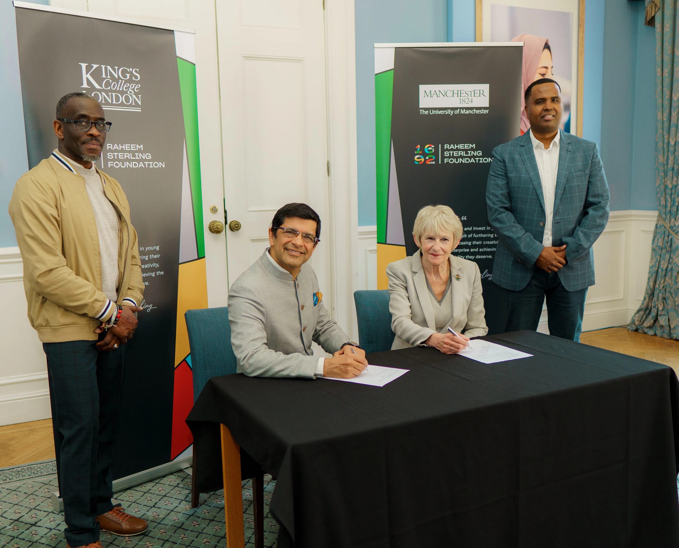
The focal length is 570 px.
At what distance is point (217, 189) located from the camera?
3389 millimetres

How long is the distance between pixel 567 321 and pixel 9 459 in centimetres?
293

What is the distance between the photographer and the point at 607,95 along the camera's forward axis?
16.1 ft

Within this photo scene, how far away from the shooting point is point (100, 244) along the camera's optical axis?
202 centimetres

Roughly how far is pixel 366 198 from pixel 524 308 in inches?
57.5

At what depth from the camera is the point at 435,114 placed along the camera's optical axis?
3.39 metres

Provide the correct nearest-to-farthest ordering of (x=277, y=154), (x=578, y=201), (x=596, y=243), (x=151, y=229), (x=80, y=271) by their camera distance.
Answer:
(x=80, y=271) → (x=151, y=229) → (x=578, y=201) → (x=277, y=154) → (x=596, y=243)

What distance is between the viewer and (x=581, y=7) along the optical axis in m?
4.58

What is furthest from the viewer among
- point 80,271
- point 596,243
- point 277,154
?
point 596,243

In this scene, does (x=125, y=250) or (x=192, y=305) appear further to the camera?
(x=192, y=305)

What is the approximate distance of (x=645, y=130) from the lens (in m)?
5.02

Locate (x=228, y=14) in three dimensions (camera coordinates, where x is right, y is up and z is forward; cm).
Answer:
(-65, 151, 333)

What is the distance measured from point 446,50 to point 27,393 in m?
3.18

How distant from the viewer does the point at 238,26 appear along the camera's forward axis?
3.37 meters

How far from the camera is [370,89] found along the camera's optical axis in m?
3.90

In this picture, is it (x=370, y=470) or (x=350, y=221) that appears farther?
(x=350, y=221)

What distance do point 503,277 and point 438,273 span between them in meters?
0.80

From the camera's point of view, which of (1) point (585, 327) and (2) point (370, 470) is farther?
(1) point (585, 327)

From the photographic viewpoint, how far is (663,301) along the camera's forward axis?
4.84m

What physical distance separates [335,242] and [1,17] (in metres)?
2.24

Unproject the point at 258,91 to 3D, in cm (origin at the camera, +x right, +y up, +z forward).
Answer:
(-49, 111, 349)

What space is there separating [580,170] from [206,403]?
224cm

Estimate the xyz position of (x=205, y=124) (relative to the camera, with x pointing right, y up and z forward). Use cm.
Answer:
(-78, 87, 333)
